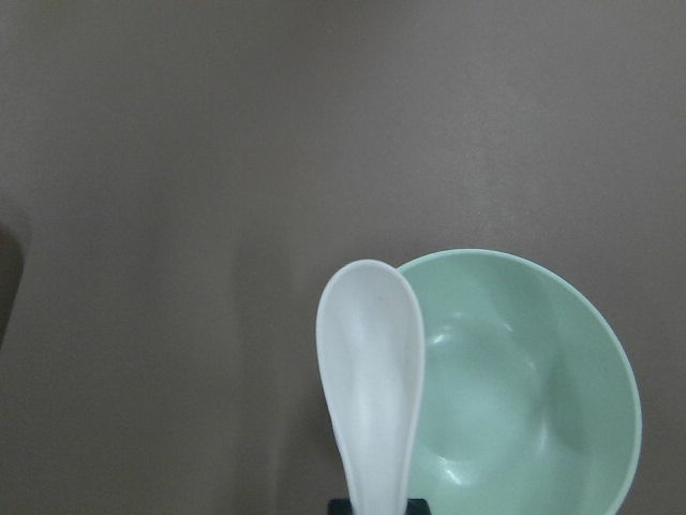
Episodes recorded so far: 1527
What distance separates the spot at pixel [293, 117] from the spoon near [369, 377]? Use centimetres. 21.5 cm.
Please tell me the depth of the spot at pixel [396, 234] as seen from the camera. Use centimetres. 30.4 cm.
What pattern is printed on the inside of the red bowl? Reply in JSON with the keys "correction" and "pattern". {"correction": "The bowl is pale green, not red.", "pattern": "none, the inside is plain"}
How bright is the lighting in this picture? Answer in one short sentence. The lighting is rather dim, though the main objects are still easy to see.
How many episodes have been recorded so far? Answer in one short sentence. So far, 1527 episodes have been recorded.
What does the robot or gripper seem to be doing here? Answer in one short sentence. It seems to be holding a white spoon by or over a bowl, perhaps to place it there.
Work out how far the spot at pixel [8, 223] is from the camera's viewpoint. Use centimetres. 29.6 cm.
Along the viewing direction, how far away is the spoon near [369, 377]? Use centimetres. 17.2 cm.
